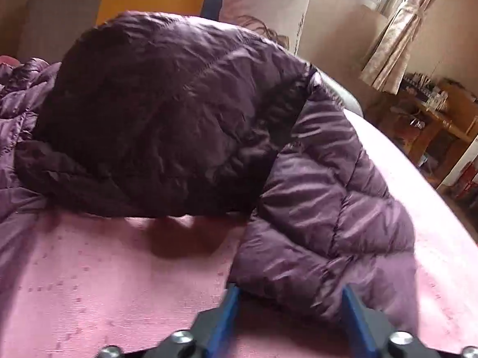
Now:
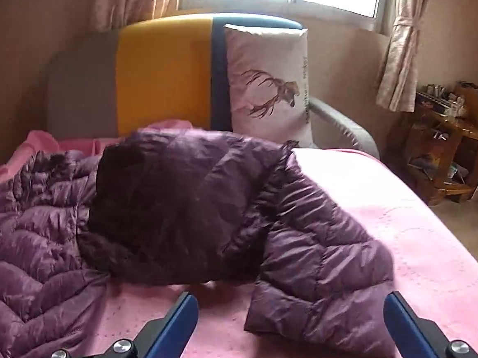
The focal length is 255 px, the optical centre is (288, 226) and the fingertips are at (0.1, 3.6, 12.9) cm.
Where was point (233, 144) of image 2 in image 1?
[249, 41]
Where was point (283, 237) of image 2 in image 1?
[297, 164]
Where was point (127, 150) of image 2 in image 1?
[106, 30]
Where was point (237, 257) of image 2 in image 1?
[229, 186]
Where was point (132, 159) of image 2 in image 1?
[110, 41]
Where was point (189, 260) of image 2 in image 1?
[163, 181]
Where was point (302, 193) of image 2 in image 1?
[328, 118]
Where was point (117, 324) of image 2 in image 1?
[48, 273]
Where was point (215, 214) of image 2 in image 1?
[212, 120]
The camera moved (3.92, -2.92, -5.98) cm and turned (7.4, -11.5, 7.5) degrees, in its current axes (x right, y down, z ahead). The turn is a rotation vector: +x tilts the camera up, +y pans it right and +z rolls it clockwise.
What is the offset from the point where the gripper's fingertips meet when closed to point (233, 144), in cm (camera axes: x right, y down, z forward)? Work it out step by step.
In image 1: (249, 41)
Lens distortion: too large to triangulate
Estimated depth ~ 22.3 cm
Right of the camera ~ -5.1 cm
Down from the camera ~ -7.6 cm
Offset = (right, down, depth) - fingertips = (-5.1, -7.6, 22.3) - (0.1, 3.6, 12.9) = (-5.2, -11.2, 9.4) cm
Between the fingers? no
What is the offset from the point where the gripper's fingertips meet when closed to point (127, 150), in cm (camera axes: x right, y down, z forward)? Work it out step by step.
In image 1: (106, 30)
Lens distortion: too large to triangulate
Estimated depth ~ 19.0 cm
Right of the camera ~ -14.6 cm
Down from the camera ~ -7.0 cm
Offset = (right, down, depth) - fingertips = (-14.6, -7.0, 19.0) - (0.1, 3.6, 12.9) = (-14.7, -10.6, 6.1) cm
Between the fingers? no
